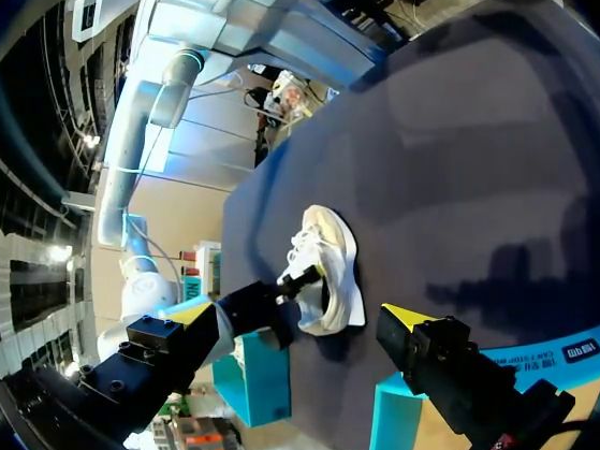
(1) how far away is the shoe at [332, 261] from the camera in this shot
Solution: The camera is separated from the shoe at [332, 261] by 42.1 centimetres.
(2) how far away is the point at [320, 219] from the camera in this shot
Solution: The camera is separated from the point at [320, 219] by 46.5 centimetres.
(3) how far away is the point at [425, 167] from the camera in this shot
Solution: The camera is separated from the point at [425, 167] by 34.7 centimetres.
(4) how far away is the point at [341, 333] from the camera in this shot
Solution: The camera is separated from the point at [341, 333] by 44.6 centimetres.
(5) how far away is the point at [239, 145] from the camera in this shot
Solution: The camera is separated from the point at [239, 145] by 264.2 centimetres.
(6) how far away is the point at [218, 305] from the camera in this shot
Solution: The camera is separated from the point at [218, 305] by 29.2 centimetres.
